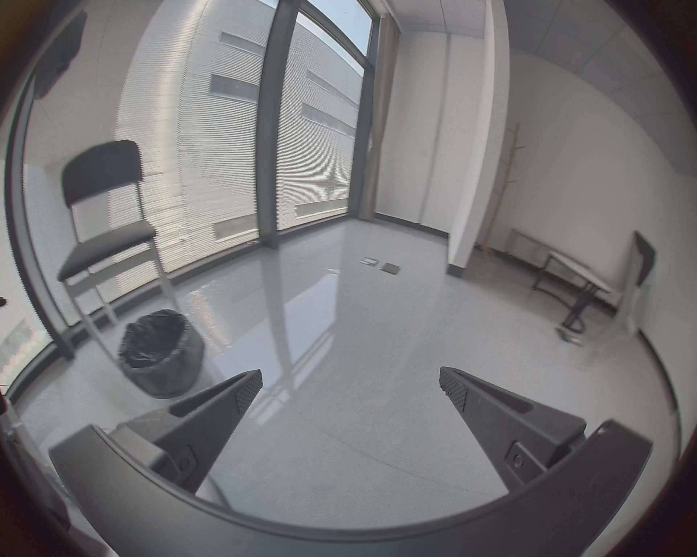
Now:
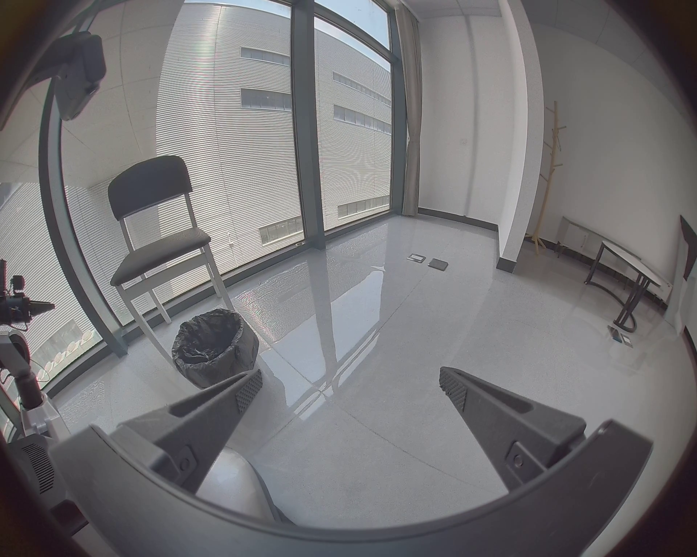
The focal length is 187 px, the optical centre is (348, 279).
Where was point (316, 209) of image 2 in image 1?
[271, 207]
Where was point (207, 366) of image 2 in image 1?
[153, 371]
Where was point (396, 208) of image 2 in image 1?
[353, 211]
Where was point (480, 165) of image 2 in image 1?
[437, 177]
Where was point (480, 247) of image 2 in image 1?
[431, 253]
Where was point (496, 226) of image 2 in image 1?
[447, 234]
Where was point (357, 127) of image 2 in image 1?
[323, 128]
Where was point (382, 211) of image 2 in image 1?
[339, 213]
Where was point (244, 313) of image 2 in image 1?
[192, 314]
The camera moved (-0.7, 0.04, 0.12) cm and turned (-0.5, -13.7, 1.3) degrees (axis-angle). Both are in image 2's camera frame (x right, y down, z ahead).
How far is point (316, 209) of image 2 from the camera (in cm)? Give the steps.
Match in image 1: (271, 207)
Lens distortion: small
With the camera's turn undone = (271, 207) rotated by (0.5, 13.7, -1.3) degrees = (318, 211)
Disparity in x = 318 - 316 = 2 px, too small to triangulate
Depth: about 132.1 cm
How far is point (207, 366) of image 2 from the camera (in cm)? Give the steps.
Match in image 1: (153, 371)
Lens distortion: too large to triangulate
Depth: about 35.8 cm
